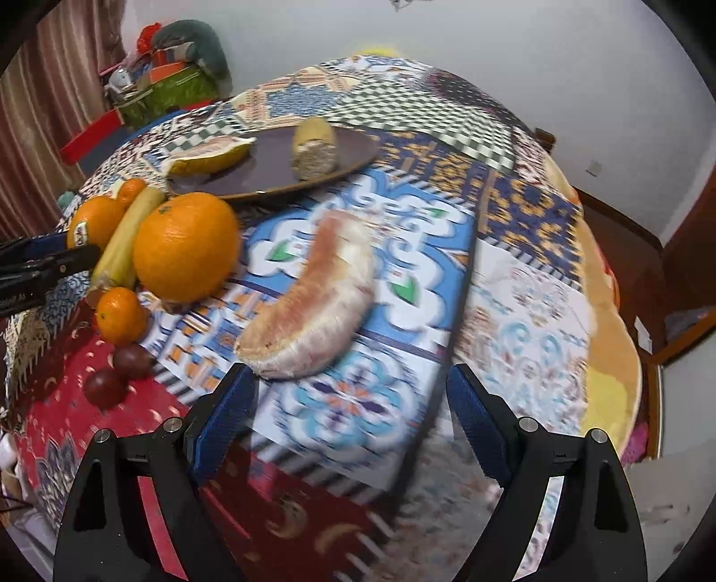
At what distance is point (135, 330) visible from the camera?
0.121 m

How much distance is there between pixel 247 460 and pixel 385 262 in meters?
0.120

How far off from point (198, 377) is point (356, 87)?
1.569 feet

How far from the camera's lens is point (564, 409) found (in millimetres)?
114

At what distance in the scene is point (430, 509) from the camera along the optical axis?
86mm

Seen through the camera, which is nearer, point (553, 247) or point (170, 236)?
point (170, 236)

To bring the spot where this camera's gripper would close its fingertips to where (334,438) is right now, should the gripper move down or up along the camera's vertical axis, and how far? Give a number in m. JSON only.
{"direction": "down", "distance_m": 0.020}

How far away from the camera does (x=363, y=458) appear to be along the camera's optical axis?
0.316 feet

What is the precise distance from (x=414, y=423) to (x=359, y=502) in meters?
0.041

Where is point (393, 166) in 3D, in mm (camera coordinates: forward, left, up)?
(209, -36, 107)

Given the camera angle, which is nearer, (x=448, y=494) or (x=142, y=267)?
(x=448, y=494)

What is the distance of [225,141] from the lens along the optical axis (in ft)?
0.743

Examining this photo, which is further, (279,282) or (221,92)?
(221,92)

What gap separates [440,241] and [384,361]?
8.5 cm

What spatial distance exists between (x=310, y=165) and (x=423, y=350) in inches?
6.01

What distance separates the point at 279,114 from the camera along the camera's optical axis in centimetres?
33.4

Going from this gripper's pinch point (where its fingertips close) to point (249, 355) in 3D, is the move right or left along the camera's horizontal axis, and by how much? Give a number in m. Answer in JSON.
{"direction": "left", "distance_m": 0.044}

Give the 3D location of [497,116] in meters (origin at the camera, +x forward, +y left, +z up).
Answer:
(0.356, -0.257, 0.313)

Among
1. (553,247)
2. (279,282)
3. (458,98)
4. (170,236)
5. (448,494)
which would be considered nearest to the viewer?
(448,494)

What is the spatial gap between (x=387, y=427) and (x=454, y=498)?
0.047 meters

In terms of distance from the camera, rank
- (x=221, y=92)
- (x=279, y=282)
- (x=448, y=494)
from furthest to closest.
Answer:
(x=221, y=92) > (x=279, y=282) > (x=448, y=494)

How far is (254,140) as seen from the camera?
26.4 centimetres

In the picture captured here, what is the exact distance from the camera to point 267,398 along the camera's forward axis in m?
0.111

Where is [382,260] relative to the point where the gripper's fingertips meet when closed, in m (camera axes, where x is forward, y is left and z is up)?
(0.022, -0.017, 0.056)

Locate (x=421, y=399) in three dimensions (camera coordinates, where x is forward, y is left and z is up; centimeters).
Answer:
(11.2, -3.1, -4.4)

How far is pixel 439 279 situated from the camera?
5.76 inches

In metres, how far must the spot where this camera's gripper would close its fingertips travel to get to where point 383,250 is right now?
0.070
